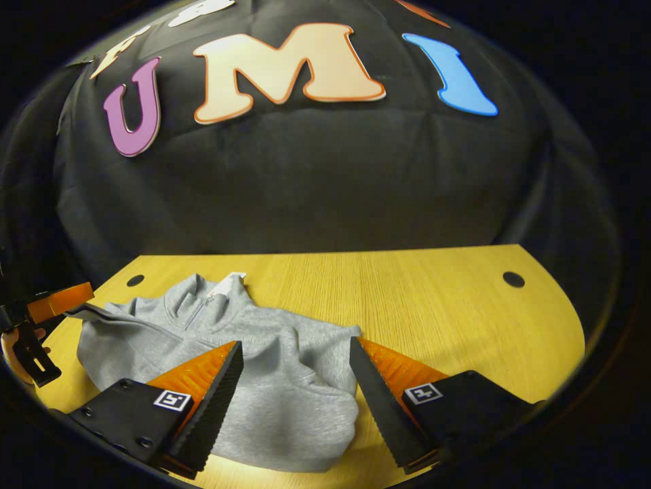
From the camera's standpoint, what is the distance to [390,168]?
36.7cm

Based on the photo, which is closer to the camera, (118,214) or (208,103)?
(208,103)

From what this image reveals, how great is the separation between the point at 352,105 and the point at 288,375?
1.535 ft

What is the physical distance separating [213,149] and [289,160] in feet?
0.52

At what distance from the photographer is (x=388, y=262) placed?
414mm

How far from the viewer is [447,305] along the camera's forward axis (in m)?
0.29

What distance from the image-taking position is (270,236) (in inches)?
17.88

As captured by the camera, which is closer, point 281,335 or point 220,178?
point 281,335

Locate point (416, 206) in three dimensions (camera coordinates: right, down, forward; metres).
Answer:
(0.182, -0.084, 0.402)

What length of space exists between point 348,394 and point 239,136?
480mm

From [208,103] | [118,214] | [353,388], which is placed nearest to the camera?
[353,388]

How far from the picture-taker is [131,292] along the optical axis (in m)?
0.35

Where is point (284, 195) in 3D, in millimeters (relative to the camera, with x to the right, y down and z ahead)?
(-77, -108, 404)

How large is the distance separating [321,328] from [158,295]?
0.35 m

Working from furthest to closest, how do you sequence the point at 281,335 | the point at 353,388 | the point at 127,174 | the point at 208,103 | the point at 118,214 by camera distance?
the point at 118,214, the point at 127,174, the point at 208,103, the point at 281,335, the point at 353,388

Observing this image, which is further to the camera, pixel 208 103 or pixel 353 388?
pixel 208 103

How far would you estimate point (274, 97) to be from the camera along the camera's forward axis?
0.994 ft

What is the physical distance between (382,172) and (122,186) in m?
0.66

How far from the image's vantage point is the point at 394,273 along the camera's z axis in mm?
383

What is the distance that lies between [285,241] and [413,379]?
40.6 cm

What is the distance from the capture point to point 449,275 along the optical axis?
1.175 feet

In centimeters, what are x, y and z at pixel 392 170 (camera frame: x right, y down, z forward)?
(12.8, -15.3, 36.9)

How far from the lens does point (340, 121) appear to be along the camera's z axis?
32.8 centimetres
